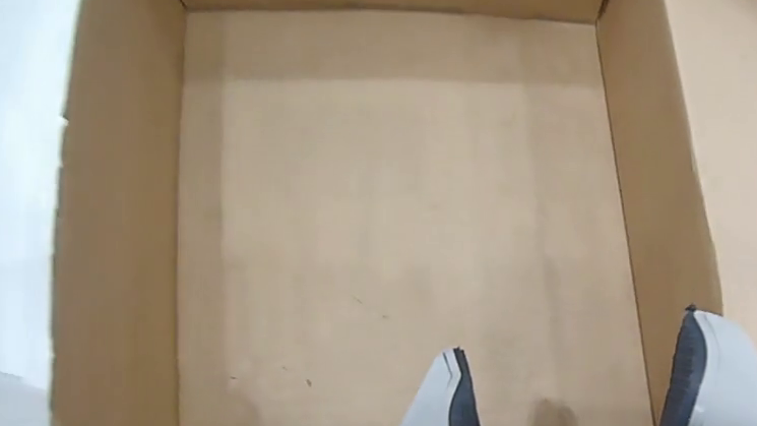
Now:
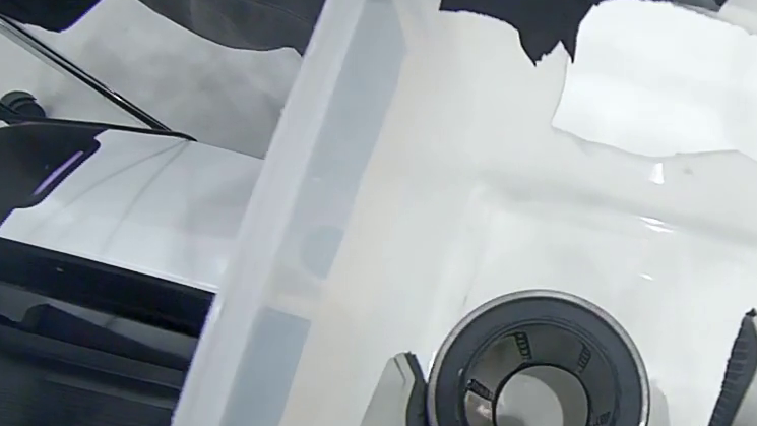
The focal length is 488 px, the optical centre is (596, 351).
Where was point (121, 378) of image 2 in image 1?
out of view
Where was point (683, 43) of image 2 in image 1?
out of view
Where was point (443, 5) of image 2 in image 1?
out of view
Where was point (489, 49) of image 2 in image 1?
out of view
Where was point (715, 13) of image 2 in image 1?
out of view
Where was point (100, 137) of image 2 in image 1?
out of view
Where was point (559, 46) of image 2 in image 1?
out of view
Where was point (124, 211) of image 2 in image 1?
out of view
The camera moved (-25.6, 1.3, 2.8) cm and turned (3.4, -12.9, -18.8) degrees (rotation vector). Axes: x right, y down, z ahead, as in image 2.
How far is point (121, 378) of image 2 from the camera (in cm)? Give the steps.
Match in image 1: out of view, so can't triangulate
Depth by eye ≈ 43.4 cm
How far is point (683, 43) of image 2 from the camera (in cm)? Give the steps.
Match in image 1: out of view, so can't triangulate
Depth by eye ≈ 11.4 cm
